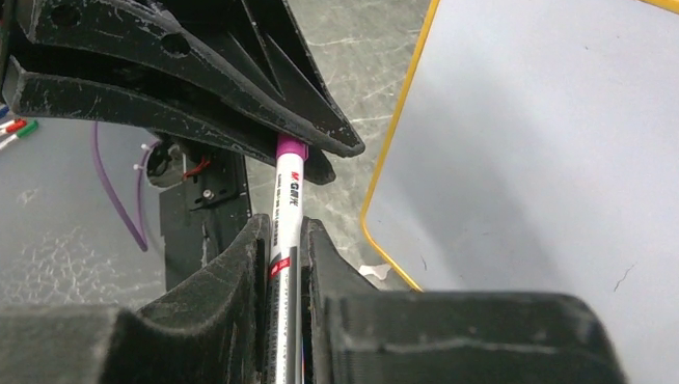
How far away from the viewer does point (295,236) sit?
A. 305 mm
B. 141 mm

B.

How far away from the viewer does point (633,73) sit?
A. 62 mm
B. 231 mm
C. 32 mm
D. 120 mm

B.

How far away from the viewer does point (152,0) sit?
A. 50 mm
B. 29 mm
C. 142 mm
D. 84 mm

C.

